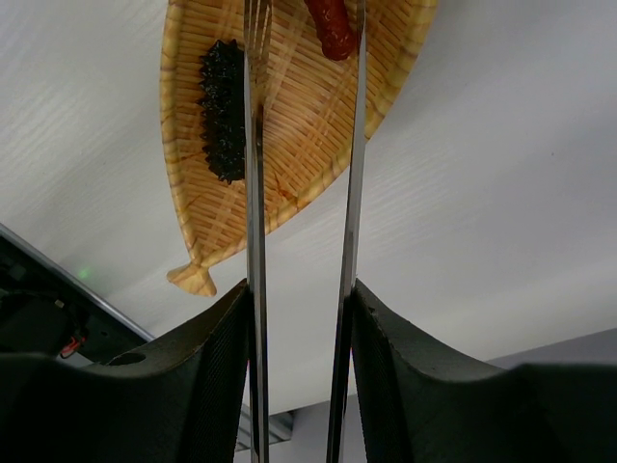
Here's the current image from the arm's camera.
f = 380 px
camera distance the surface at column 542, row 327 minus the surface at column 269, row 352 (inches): -2.6
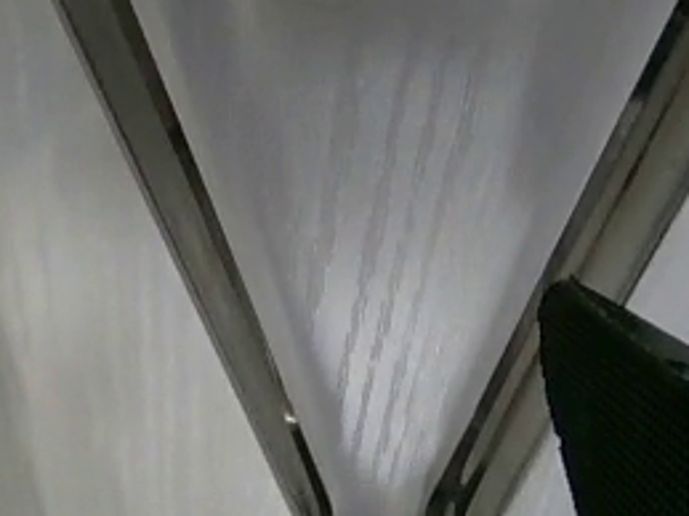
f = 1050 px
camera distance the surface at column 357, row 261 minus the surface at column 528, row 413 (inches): -1.0
